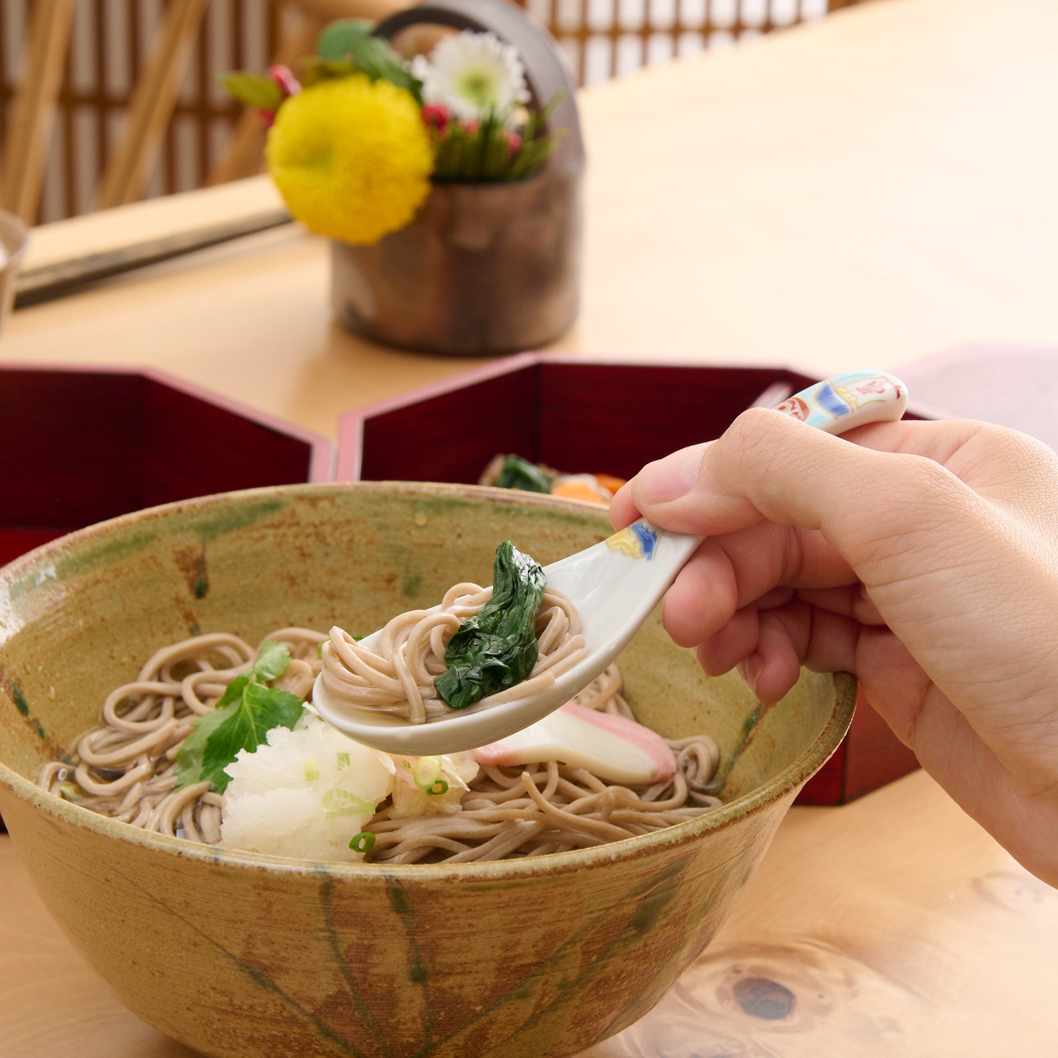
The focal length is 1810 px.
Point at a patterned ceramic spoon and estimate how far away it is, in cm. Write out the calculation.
Location: (608, 594)
Opposite edges: (388, 751), (896, 379)
Span in pixels = √((896 − 388)² + (751 − 379)²) = 630 px
Physical span ≈ 12.9 cm
Depth = focal length × physical span / span in pixels = 1810 × 12.9 / 630 = 37.1 cm
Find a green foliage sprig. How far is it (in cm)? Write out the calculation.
Location: (495, 148)
Opposite edges: (434, 164), (565, 130)
Span in pixels = √((565 − 434)² + (164 − 130)²) = 135 px
Physical span ≈ 4.5 cm
Depth = focal length × physical span / span in pixels = 1810 × 4.5 / 135 = 60.3 cm
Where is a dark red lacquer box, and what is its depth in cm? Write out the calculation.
Location: (595, 442)
Opposite edges: (460, 374), (913, 755)
Span in pixels = √((913 − 460)² + (755 − 374)²) = 592 px
Physical span ≈ 17.2 cm
Depth = focal length × physical span / span in pixels = 1810 × 17.2 / 592 = 52.6 cm
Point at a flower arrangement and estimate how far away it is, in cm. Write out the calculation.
Location: (392, 127)
Opposite edges: (268, 139), (557, 101)
Span in pixels = √((557 − 268)² + (139 − 101)²) = 291 px
Physical span ≈ 9.5 cm
Depth = focal length × physical span / span in pixels = 1810 × 9.5 / 291 = 59.1 cm
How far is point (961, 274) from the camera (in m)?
0.751
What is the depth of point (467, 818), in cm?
37.3
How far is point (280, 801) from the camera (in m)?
0.359
